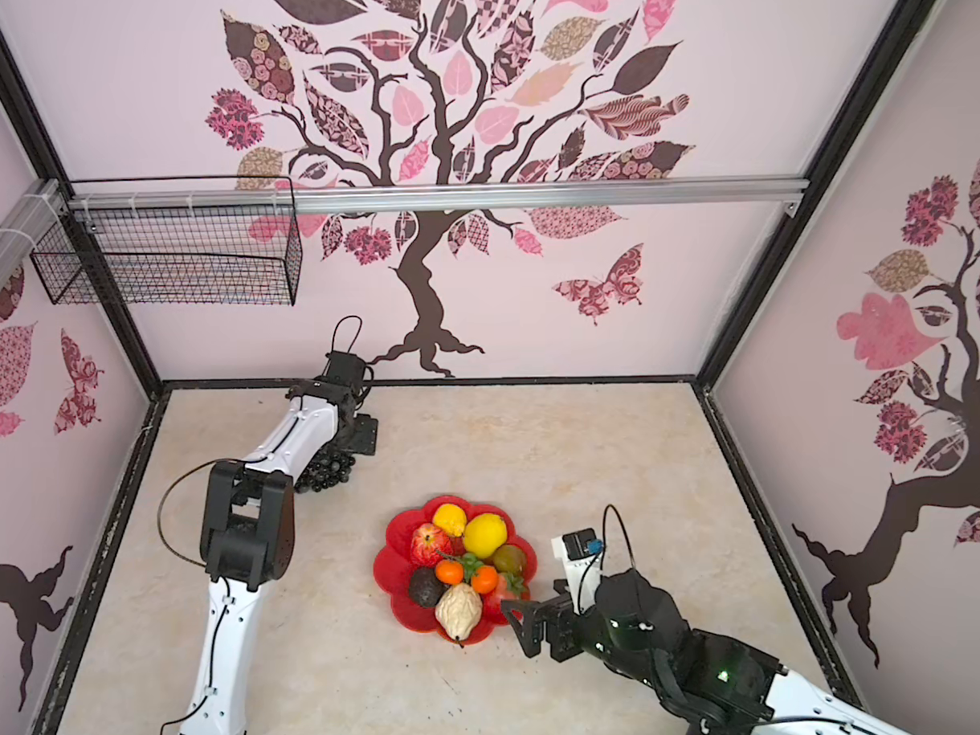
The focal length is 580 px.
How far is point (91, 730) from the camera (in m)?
0.811
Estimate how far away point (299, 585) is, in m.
0.947
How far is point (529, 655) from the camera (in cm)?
68.3
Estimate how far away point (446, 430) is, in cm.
115.4
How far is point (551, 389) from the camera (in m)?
1.233
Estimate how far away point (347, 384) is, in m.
0.886
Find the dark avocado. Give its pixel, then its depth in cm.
(425, 585), 86.8 cm
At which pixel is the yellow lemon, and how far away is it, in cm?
(485, 534), 93.2 cm
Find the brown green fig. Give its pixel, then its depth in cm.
(508, 558), 90.8 cm
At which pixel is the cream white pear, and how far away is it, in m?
(459, 609), 0.849 m
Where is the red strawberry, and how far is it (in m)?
(511, 586), 0.874 m
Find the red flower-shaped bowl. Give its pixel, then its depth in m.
(393, 567), 0.937 m
